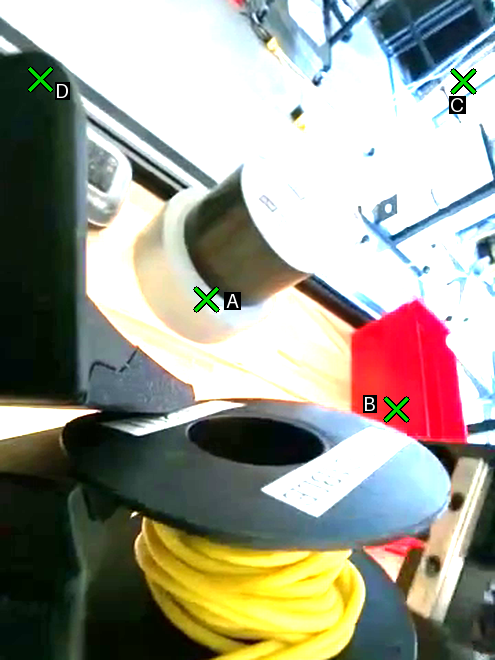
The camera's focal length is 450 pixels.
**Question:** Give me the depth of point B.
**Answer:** Approx. 51 centimetres

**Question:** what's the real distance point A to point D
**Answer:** Approx. 34 centimetres

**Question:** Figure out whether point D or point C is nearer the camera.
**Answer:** Point D

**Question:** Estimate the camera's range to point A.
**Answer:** Approx. 38 centimetres

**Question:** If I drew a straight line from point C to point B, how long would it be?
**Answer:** Approx. 419 centimetres

